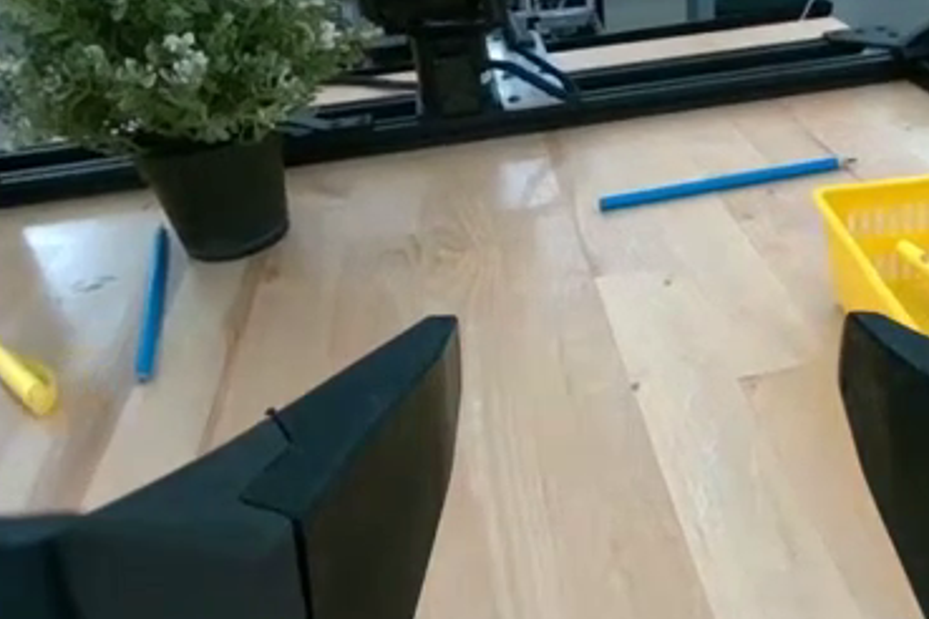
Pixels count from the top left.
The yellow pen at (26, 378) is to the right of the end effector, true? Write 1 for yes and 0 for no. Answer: 0
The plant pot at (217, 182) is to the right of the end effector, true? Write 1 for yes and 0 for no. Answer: 0
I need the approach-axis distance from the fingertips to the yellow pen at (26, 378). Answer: That'd be 24.5 centimetres.
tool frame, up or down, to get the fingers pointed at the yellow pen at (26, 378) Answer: Move the gripper down.
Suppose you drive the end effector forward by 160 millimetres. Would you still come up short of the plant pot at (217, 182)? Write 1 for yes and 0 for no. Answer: 1
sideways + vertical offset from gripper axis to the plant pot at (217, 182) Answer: Shift 21.1 centimetres to the left and 9.3 centimetres down.
